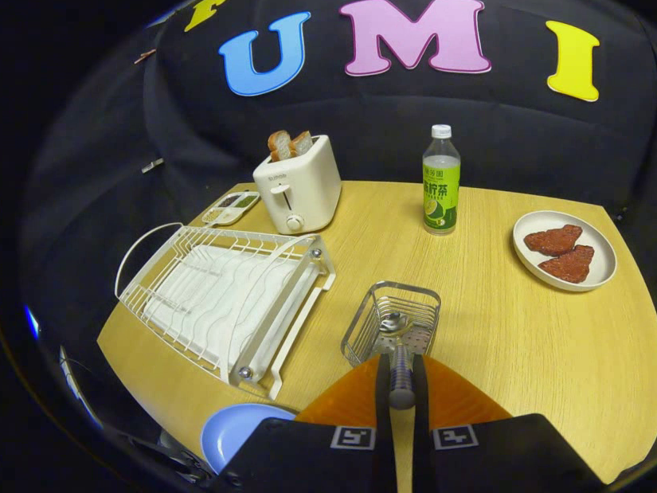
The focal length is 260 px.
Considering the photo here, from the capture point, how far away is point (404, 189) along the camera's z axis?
560 millimetres

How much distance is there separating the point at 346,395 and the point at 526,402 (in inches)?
9.19

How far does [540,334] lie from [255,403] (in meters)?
0.372

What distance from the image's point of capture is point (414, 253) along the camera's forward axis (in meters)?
0.398

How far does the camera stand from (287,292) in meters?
0.309

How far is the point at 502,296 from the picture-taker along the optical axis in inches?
11.18

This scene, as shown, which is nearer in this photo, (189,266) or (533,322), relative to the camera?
(533,322)

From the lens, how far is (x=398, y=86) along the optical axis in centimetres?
49.2

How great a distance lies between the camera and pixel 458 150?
55.3cm

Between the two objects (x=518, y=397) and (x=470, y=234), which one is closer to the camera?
(x=518, y=397)

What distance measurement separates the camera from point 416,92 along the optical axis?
0.488 m

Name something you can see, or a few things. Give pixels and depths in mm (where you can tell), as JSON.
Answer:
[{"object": "white toaster", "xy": [297, 185], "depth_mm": 435}, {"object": "white dish rack", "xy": [227, 297], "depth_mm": 420}, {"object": "metal spoon", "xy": [398, 353]}, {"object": "small tray", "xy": [230, 207], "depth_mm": 692}, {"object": "light blue plate", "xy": [238, 431]}, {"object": "green-labelled bottle", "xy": [441, 180], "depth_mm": 349}]

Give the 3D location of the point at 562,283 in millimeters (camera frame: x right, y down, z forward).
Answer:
(303, 56, 238)

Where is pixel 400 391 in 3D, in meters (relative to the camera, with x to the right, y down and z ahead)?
(0.027, 0.075, 0.097)

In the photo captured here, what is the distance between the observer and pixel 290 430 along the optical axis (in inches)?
2.60

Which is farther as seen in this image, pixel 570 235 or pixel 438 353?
pixel 570 235

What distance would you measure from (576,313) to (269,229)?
1.927ft

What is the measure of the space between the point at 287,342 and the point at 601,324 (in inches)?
16.61
